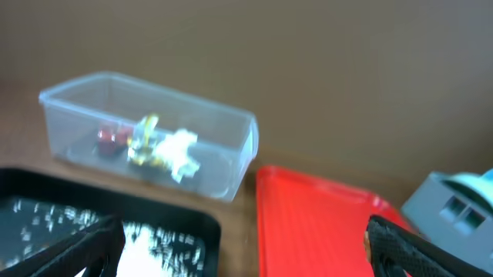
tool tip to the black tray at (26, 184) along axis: 16.8 centimetres
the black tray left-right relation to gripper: left
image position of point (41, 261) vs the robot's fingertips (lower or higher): lower
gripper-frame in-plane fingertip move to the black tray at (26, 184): left by 26.1 centimetres, down by 10.5 centimetres
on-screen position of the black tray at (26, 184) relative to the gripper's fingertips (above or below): above
